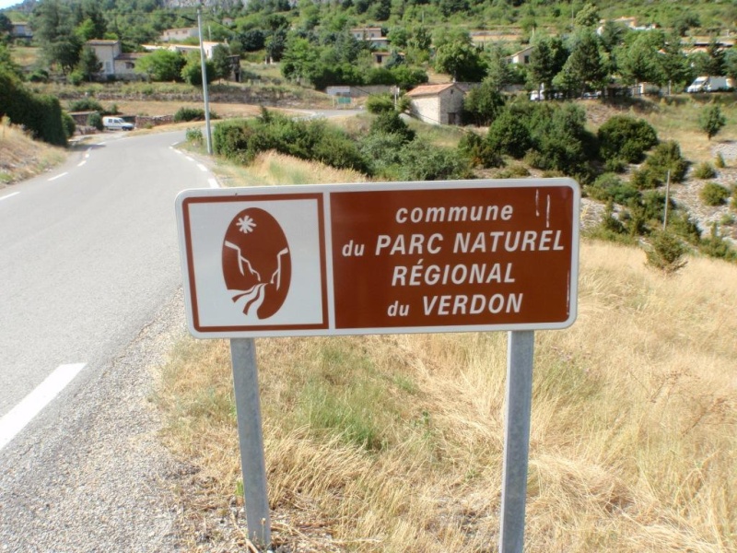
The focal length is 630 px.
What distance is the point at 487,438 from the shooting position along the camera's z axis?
2.95 m

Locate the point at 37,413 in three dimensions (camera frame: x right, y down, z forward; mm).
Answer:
(-1627, 672, 3098)

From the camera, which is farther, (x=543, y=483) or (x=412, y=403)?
(x=412, y=403)

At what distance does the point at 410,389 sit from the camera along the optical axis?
135 inches

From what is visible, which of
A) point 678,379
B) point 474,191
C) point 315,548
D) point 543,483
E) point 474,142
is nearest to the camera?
point 474,191

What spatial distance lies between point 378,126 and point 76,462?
138 feet

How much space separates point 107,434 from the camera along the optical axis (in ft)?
9.21

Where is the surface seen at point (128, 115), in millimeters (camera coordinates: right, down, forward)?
(-20353, -13634, 53469)

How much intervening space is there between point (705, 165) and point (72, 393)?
170 feet

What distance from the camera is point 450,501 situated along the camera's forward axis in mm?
2523

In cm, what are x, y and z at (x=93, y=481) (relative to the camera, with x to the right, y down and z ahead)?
(-106, 79, 243)

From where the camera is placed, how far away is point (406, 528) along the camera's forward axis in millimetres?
2256

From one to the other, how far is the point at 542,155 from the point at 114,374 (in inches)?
2000

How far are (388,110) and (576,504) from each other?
47.0 m

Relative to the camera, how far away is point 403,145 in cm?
4000

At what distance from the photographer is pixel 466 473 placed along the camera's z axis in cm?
269

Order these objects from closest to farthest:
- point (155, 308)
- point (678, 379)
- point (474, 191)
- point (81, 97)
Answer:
point (474, 191)
point (678, 379)
point (155, 308)
point (81, 97)

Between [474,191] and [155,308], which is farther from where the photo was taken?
[155,308]

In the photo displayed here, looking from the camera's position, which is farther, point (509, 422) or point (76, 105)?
point (76, 105)

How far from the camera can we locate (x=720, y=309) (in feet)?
25.7

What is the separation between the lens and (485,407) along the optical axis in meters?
3.20

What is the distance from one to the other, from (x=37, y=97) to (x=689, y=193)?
4155 centimetres

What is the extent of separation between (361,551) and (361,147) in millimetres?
34010
